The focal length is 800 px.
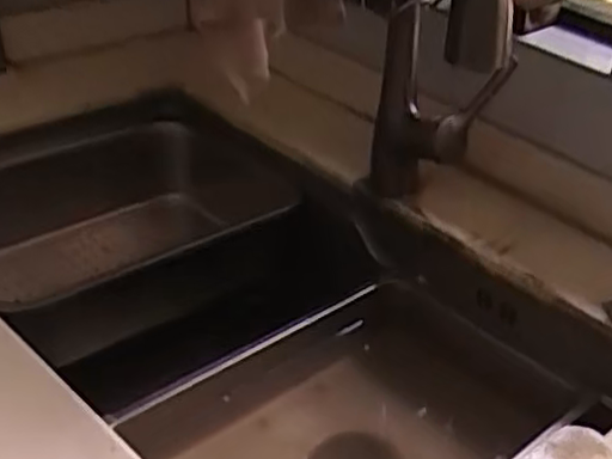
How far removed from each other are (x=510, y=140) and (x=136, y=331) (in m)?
0.438

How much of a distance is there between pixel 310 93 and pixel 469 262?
29.3cm

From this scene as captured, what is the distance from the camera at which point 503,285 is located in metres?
0.735

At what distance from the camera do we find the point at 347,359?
771 millimetres

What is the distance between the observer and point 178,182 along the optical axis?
1060mm

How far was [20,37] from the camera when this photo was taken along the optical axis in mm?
1059

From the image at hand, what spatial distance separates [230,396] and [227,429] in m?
0.030

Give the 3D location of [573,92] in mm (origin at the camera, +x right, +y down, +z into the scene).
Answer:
(250, -127, 735)

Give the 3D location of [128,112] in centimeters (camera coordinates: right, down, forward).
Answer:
(-20.3, -13.3, 101.4)

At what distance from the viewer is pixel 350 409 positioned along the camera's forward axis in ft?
2.418

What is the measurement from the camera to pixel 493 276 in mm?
739

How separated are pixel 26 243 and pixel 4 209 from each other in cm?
4.8

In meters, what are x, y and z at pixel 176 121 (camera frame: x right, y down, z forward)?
(-0.148, -0.124, 1.012)

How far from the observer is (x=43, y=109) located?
1.019m

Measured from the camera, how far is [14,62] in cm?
103.8

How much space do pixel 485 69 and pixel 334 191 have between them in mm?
300

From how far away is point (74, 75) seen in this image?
1.026 m
